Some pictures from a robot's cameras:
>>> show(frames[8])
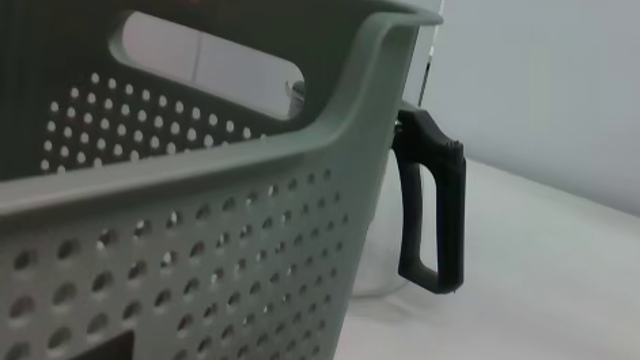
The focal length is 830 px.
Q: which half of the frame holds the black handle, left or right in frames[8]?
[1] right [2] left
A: 1
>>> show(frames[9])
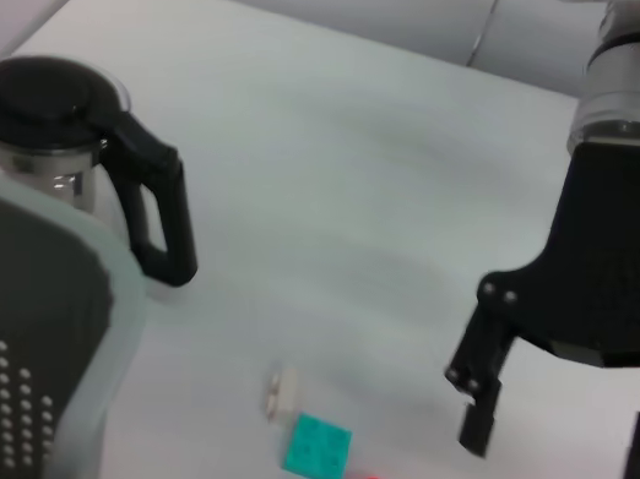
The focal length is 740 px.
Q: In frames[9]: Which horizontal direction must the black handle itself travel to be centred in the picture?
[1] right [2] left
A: 1
